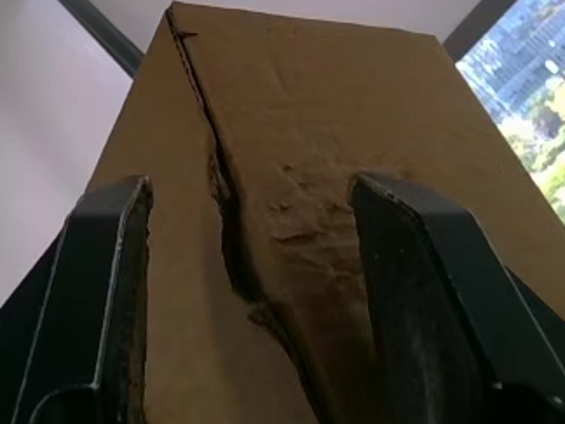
Distance (the spot at 129,285, the spot at 311,276) (cm) ... 3
the spot at 238,302 compared to the spot at 67,288, nearer ... spot at 67,288
the spot at 311,276 depth estimate (cm) ... 10
the spot at 74,337 z-depth (cm) ... 7
the spot at 464,328 to the spot at 238,302 dist (cm) ... 4
camera range to the spot at 314,116 (cm) ... 13
lens-to-spot at 129,285 distance (cm) ... 8
